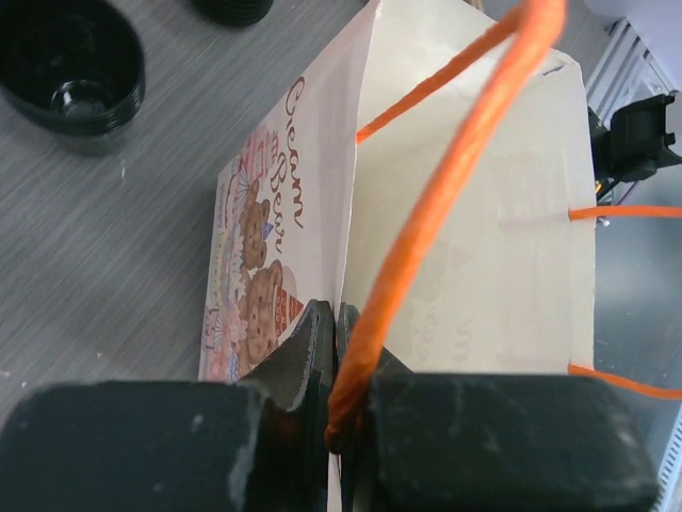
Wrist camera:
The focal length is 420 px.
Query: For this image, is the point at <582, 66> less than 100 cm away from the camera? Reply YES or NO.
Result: YES.
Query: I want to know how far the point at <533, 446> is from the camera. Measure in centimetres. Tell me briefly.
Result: Depth: 3.1 cm.
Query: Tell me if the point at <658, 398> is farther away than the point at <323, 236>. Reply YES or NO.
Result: YES.
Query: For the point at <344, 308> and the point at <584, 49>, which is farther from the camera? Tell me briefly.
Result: It's the point at <584, 49>.
